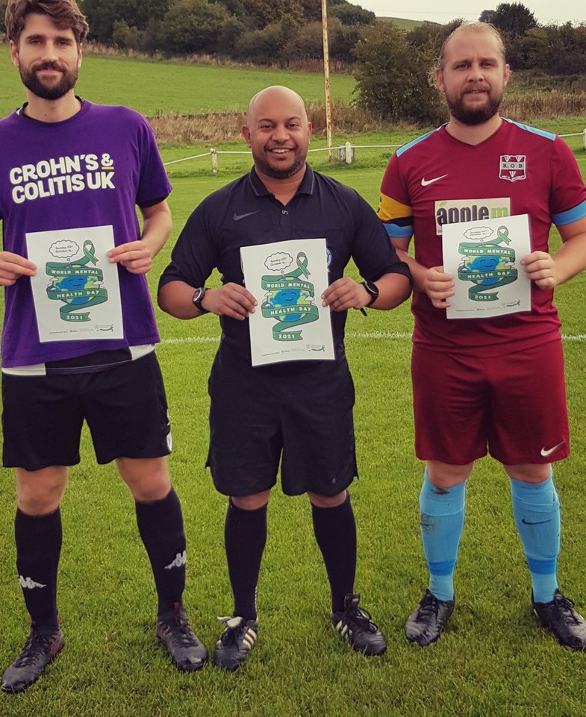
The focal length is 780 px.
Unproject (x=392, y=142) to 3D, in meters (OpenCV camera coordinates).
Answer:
(3.52, -7.67, 27.85)

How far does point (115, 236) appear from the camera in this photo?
257cm

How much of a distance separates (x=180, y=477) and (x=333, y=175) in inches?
649

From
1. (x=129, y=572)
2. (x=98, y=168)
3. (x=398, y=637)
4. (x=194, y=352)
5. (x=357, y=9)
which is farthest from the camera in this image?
(x=357, y=9)

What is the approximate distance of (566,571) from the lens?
339 cm

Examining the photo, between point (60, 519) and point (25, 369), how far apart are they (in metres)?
0.63

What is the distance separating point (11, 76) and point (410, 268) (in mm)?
46360

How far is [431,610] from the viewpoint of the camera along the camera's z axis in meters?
3.05

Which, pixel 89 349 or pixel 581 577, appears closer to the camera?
pixel 89 349

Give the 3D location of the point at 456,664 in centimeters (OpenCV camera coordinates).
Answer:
(59, 110, 282)

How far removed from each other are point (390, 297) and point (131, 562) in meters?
1.89

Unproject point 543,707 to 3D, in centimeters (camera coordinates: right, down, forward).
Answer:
(82, 115, 258)

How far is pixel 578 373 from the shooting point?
5.85 meters

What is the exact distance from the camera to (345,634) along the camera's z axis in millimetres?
2993

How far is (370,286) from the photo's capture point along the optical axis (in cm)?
263

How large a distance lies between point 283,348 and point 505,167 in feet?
3.16

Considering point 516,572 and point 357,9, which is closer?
point 516,572

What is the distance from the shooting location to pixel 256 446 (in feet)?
8.85

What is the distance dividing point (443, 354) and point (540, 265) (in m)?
0.46

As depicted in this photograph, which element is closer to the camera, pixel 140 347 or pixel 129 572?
pixel 140 347

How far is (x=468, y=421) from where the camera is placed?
9.34ft

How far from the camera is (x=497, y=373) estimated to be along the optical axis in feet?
8.93

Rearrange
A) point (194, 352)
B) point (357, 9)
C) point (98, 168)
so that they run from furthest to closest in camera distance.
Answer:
point (357, 9)
point (194, 352)
point (98, 168)
